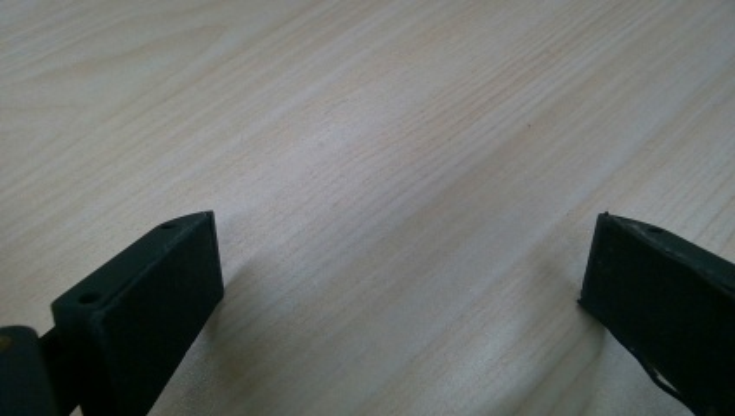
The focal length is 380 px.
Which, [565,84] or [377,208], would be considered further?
[565,84]

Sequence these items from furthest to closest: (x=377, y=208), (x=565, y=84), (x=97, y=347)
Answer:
(x=565, y=84) → (x=377, y=208) → (x=97, y=347)

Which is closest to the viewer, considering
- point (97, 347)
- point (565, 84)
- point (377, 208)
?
point (97, 347)

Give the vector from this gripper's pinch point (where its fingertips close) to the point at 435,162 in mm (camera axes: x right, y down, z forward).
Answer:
(12, -22, 4)

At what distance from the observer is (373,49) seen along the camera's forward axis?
0.138 metres

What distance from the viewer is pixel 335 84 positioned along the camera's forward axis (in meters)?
0.131

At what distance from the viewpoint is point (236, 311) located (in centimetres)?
9.8

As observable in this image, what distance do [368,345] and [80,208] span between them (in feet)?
0.306

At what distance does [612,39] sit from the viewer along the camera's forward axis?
141 mm

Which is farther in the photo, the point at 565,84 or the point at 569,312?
the point at 565,84

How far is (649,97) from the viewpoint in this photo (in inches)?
5.06

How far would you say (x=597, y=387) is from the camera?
0.091m

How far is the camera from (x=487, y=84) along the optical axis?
13.1cm

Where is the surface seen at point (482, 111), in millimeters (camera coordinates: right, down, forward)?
(39, -32, 126)

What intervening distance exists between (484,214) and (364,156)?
4.0 cm

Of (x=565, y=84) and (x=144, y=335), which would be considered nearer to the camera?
(x=144, y=335)

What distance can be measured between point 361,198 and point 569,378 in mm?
71

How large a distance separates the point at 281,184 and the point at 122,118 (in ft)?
0.201

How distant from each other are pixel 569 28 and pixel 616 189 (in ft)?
0.229

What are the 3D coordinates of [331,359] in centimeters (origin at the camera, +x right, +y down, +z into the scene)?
(-0.9, 3.8, 9.3)

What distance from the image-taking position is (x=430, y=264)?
0.340ft

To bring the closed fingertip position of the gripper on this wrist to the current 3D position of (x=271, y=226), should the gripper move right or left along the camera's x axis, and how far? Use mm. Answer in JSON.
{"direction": "left", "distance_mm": 37}

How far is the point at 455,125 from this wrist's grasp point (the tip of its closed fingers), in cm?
4.1

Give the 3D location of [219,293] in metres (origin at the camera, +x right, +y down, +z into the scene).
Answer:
(-0.038, 0.022, 0.097)

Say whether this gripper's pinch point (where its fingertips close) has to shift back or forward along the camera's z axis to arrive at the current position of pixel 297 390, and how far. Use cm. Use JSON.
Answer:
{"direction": "back", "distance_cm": 2.3}

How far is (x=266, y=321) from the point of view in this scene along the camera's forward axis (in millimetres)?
97

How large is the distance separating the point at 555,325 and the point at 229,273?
8.7 centimetres
